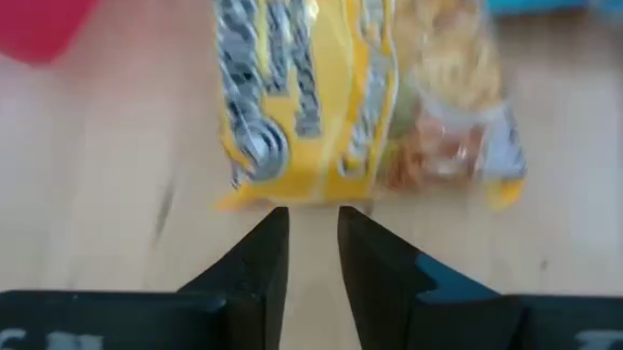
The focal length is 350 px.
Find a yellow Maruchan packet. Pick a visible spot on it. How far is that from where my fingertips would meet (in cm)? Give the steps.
Where the fingertips would meet: pixel (312, 220), depth: about 11.0 cm
Yellow Maruchan packet: pixel (366, 115), depth: about 11.9 cm
Ahead = object depth - fingertip depth = 11.9 - 11.0 = 0.9 cm
Right of the fingertips: about 1.9 cm
Down from the fingertips: about -3.4 cm
Total distance = sqrt(ahead^2 + right^2 + down^2) = sqrt(0.9^2 + 1.9^2 + (-3.4)^2) = 4.0 cm
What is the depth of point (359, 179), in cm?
12.4
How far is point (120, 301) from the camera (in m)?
0.035
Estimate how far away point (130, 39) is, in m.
0.178
